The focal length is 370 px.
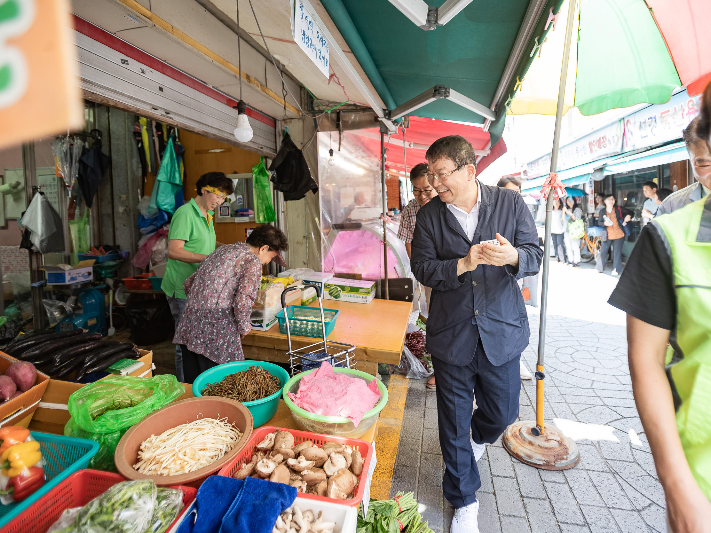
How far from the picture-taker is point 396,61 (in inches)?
119

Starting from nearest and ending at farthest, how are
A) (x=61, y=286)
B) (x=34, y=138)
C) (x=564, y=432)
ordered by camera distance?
1. (x=34, y=138)
2. (x=564, y=432)
3. (x=61, y=286)

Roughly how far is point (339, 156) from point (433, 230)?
3263 millimetres

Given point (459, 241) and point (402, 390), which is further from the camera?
point (402, 390)

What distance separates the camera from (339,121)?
198 inches

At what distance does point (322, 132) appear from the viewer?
512 cm

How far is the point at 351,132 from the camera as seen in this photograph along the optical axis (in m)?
5.22

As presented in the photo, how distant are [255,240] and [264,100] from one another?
7.79 ft

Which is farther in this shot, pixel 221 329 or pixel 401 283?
pixel 401 283

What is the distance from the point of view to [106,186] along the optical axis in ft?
21.2

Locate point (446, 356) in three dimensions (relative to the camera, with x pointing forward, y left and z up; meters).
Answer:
(2.26, -0.56, -0.55)

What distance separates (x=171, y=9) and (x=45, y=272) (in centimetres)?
401

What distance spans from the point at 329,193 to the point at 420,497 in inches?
155

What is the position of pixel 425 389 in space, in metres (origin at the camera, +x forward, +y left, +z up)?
(4.09, -0.78, -1.37)

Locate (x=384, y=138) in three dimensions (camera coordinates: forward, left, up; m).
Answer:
(4.89, -0.39, 1.71)

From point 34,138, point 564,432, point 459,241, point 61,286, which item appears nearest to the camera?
point 34,138

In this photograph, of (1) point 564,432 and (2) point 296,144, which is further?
(2) point 296,144

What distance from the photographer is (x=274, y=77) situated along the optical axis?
4510 mm

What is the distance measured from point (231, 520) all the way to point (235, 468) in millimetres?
300

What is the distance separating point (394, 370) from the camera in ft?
14.2

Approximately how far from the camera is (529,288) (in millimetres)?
5311

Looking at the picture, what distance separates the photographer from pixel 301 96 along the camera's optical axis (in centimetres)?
512

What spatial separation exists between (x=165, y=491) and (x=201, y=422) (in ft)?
1.52
